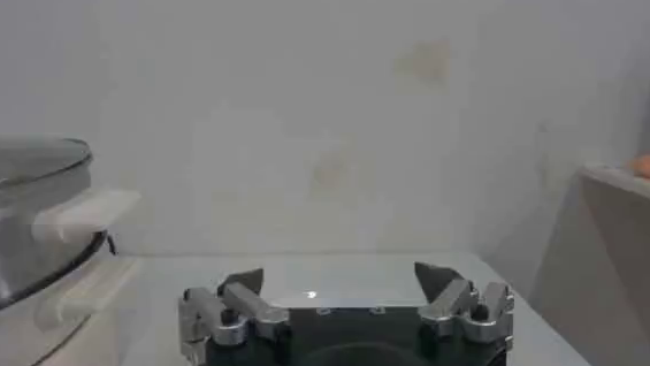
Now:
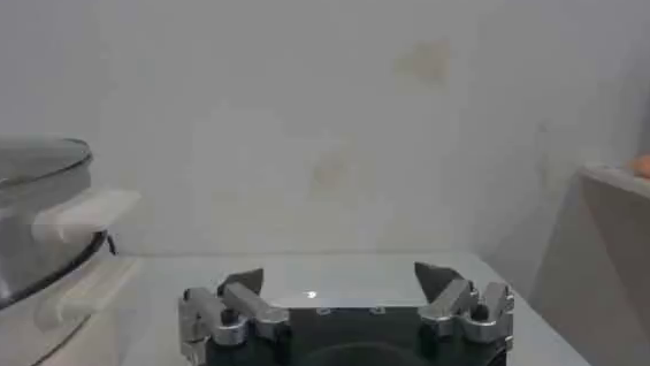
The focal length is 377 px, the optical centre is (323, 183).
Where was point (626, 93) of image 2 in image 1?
[622, 118]
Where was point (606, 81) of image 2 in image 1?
[604, 102]
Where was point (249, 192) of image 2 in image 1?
[218, 188]
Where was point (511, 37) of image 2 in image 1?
[511, 47]
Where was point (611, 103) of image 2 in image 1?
[607, 126]
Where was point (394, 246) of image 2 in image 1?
[370, 258]
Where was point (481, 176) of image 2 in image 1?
[468, 191]
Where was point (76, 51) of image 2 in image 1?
[34, 14]
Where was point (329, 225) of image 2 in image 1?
[303, 230]
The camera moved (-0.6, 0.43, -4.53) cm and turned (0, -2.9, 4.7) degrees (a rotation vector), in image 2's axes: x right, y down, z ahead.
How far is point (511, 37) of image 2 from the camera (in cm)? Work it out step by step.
Same point in image 1: (511, 47)
Lens distortion: small
Corrected for the turn = (511, 47) rotated by (0, 2.9, -4.7) degrees = (523, 27)
Parallax in x = 523 − 511 = 12 px
Pixels from centre = 523 − 323 = 200 px
Depth = (focal length × move right − pixels from centre × move ahead) / parallax = (377 × (-0.6) − 200 × (-4.53)) / 12 = (-226.2 − (-906)) / 12 = 679.8 / 12 = 56.6 cm
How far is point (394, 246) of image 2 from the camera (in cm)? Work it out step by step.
Same point in image 1: (370, 258)
Lens distortion: small
Corrected for the turn = (370, 258) rotated by (0, 2.9, -4.7) degrees = (396, 254)
Parallax in y = 254 − 246 = 8 px, too small to triangulate
Depth ≈ 63.8 cm
